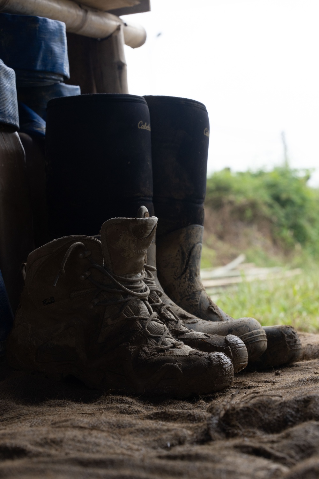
(1) The hiking boot laces @ x=130, y=298 is how far from the camera, in mm?
Solution: Approx. 938 mm.
(2) Which is farther away in this picture, the spot at pixel x=157, y=381 or the spot at pixel x=261, y=369?
Solution: The spot at pixel x=261, y=369.
(3) Which is closer to the camera if you compare the spot at pixel x=119, y=351 and the black rubber boot @ x=96, y=161?
Solution: The spot at pixel x=119, y=351.
(4) Check: the tan hiking boot @ x=105, y=318 nearer than 2000 mm to camera? Answer yes or no.
Solution: Yes.
(5) what is distance between the black rubber boot @ x=96, y=161 and the hiking boot laces @ x=130, y=298
[mm]
Solution: Approx. 243 mm.
(6) i need the depth for the spot at pixel x=87, y=320
[mm]
Solution: Approx. 924 mm.
